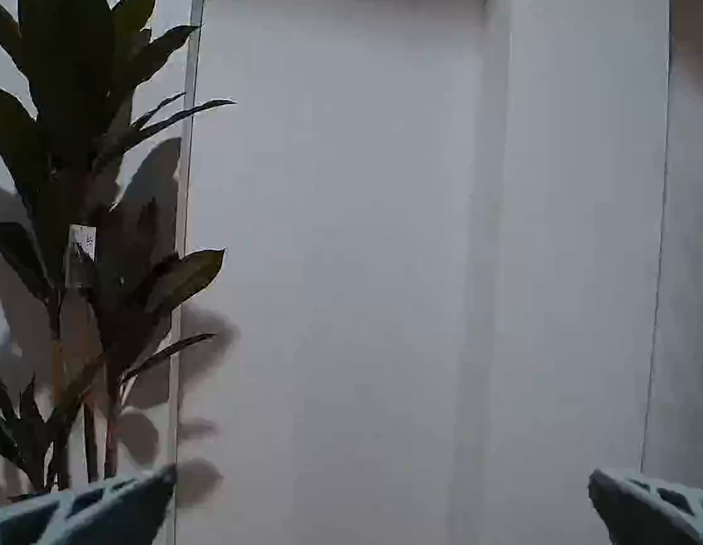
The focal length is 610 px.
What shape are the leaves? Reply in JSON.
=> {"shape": "long and pointed"}
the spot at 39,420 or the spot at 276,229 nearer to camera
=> the spot at 39,420
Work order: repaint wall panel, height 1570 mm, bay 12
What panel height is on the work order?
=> The work order gives a panel height of 1570 mm.
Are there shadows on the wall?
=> Yes, there are leaf-shaped shadows on the wall at the left.
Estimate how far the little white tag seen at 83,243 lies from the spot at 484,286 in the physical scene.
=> 101 cm
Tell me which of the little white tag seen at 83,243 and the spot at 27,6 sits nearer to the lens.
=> the spot at 27,6
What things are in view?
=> A leafy plant with a tag, pale wall panels, two gripper fingers
